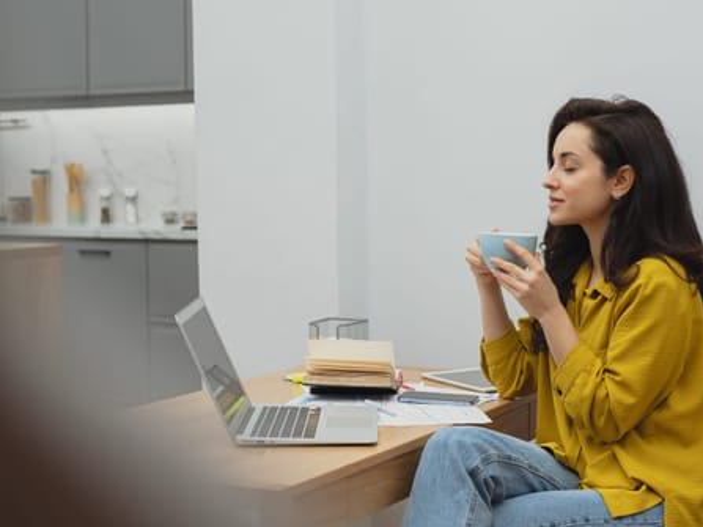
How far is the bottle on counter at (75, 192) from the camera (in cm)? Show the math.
Endpoints: (73, 162), (77, 224)
Actual size ~ 23.4 cm
Size in pixels = sqrt((77 - 73)**2 + (224 - 162)**2) = 62 px
Focal length ~ 1090 px
Distance from the camera = focal length * actual size / size in pixels = 1090 * 23.4 / 62 = 411.4 cm
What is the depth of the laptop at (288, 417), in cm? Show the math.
Endpoints: (174, 317), (373, 445)
Actual size ~ 36.2 cm
Size in pixels = sqrt((373 - 174)**2 + (445 - 317)**2) = 237 px
Distance from the camera = focal length * actual size / size in pixels = 1090 * 36.2 / 237 = 166.5 cm
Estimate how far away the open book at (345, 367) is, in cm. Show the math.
Endpoints: (306, 362), (396, 366)
Actual size ~ 16.2 cm
Size in pixels = sqrt((396 - 306)**2 + (366 - 362)**2) = 90 px
Distance from the camera = focal length * actual size / size in pixels = 1090 * 16.2 / 90 = 196.2 cm
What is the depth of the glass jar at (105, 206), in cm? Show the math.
Endpoints: (105, 188), (105, 224)
Actual size ~ 14.3 cm
Size in pixels = 224 - 188 = 36 px
Distance from the camera = focal length * actual size / size in pixels = 1090 * 14.3 / 36 = 433.0 cm
